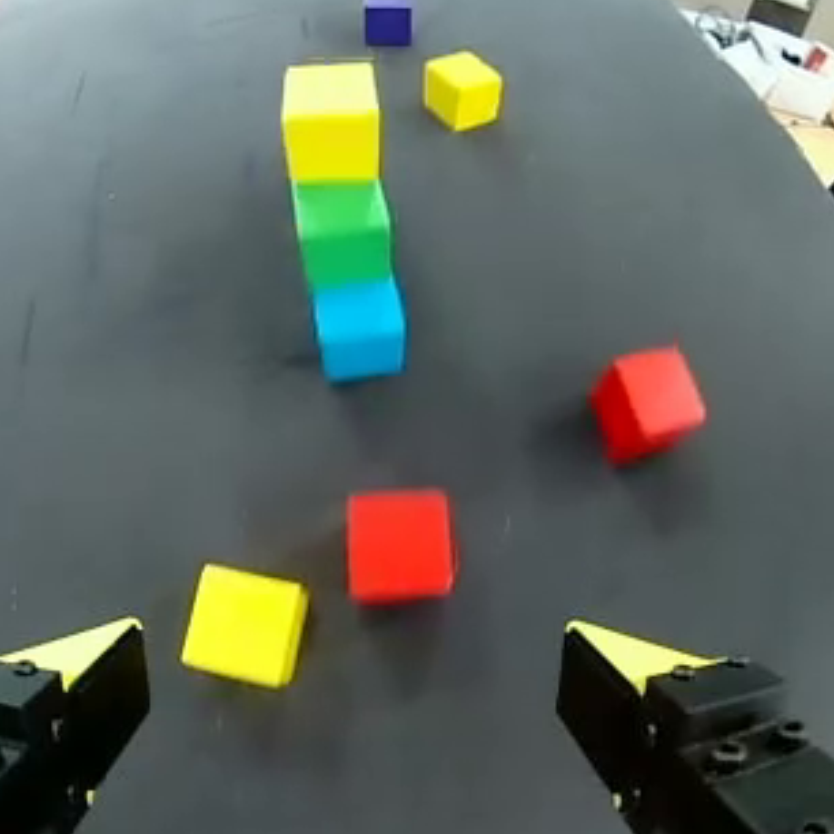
How about the red cube at pixel (399, 543), does it exceed 2 cm across?
Answer: yes
distance from camera to the loose yellow cube at pixel (243, 628)? Reply in plain English.
Answer: Seen from the camera, the loose yellow cube at pixel (243, 628) lies at a depth of 15.9 cm.
Tell me the distance from the camera to the pyramid. Reply in plain English.
Answer: The distance between the lens and the pyramid is 17.8 cm.
Looking at the pyramid, how wide is it? Reply in plain English.
Answer: For the pyramid, the width is 3.1 cm.
How far does the camera sit from the red cube at pixel (399, 543)? Reply in plain English.
Answer: The depth of the red cube at pixel (399, 543) is 16.8 cm.
